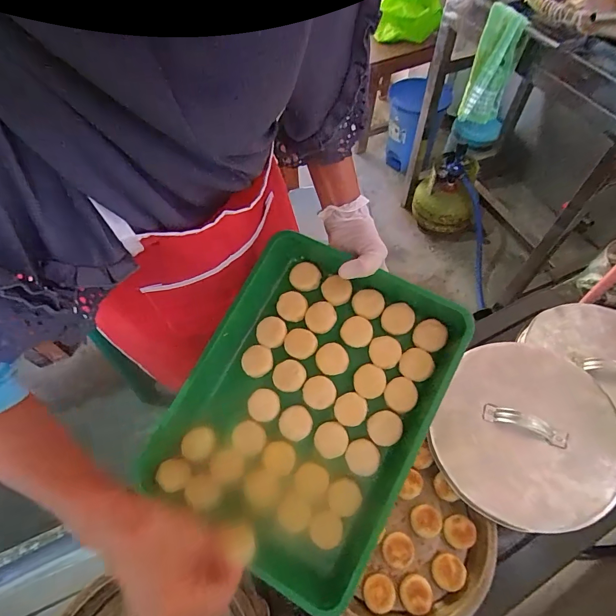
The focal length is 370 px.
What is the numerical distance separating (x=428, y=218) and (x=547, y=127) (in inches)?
24.07

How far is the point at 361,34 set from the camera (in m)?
0.287

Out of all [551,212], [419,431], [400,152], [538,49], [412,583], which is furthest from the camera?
[400,152]

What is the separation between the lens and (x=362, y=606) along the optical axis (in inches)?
17.41

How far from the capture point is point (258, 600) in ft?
1.470

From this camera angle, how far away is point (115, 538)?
0.284 metres

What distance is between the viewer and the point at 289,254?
49.1 cm

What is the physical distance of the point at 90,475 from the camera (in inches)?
11.95

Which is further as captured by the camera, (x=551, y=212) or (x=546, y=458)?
(x=551, y=212)

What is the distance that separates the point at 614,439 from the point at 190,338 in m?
0.621

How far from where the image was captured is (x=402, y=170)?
5.666 ft

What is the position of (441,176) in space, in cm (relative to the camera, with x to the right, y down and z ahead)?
(51.5, -50.6, 141.5)

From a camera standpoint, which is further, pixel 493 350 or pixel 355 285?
pixel 493 350

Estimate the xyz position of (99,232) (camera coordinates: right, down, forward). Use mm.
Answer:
(-142, -52, 257)

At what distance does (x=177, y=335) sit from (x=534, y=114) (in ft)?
5.627

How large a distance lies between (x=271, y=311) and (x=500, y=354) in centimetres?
36.9

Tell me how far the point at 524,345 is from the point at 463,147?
3.437 ft

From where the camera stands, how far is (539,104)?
150.8cm

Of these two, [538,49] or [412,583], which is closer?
[412,583]

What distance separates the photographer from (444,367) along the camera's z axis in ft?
1.349

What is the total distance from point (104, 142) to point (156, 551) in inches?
11.35

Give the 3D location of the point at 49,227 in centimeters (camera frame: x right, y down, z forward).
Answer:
(-15.9, -5.0, 23.3)

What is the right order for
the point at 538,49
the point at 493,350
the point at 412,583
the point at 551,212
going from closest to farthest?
the point at 412,583
the point at 493,350
the point at 538,49
the point at 551,212
